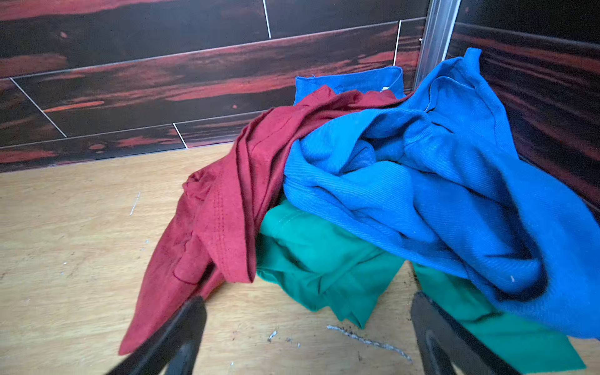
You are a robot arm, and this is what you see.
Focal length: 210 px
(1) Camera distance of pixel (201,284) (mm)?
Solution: Approx. 175 mm
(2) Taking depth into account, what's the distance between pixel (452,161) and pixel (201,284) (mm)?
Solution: Approx. 230 mm
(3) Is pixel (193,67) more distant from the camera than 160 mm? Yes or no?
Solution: Yes
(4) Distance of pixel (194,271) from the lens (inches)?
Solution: Approx. 6.3 in
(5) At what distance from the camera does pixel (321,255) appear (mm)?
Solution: Approx. 165 mm
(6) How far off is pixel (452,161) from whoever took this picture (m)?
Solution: Approx. 0.174 m
